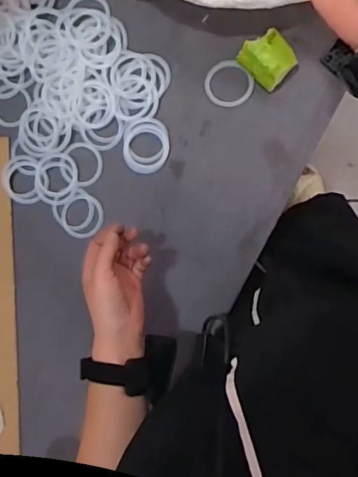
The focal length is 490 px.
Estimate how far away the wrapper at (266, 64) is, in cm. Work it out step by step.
Opposite edges: (244, 40), (282, 80)
Real span: about 6.5 cm
Apparent span = sqrt((282 - 244)^2 + (80 - 40)^2) = 55 px
Distance from the camera = focal length * real span / apparent span = 490 * 6.5 / 55 = 57.9 cm
